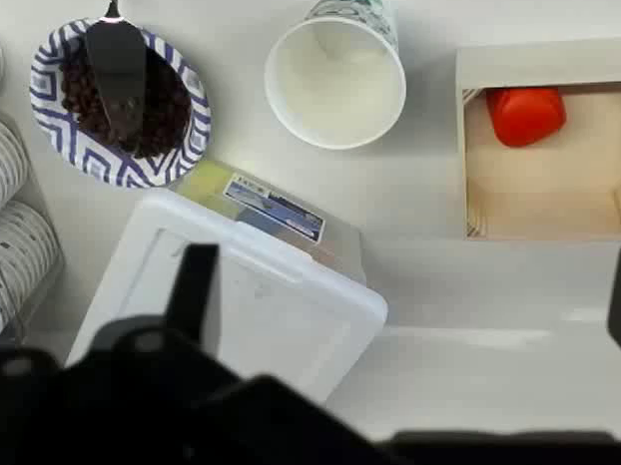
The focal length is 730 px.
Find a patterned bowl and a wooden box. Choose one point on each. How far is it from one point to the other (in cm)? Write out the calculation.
Patterned bowl: pixel (122, 171), depth ≈ 63.6 cm
Wooden box: pixel (565, 188), depth ≈ 57.4 cm
Difference across the image ≈ 36.1 cm
Depth difference = 63.6 − 57.4 = 6.2 cm
Distance = √(difference across the image² + depth difference²) = √(36.1² + 6.2²) = 36.6 cm
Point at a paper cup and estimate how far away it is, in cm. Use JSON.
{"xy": [334, 71], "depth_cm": 53.5}
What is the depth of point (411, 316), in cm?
68.0
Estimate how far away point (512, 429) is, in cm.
72.6
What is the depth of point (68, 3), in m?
0.59
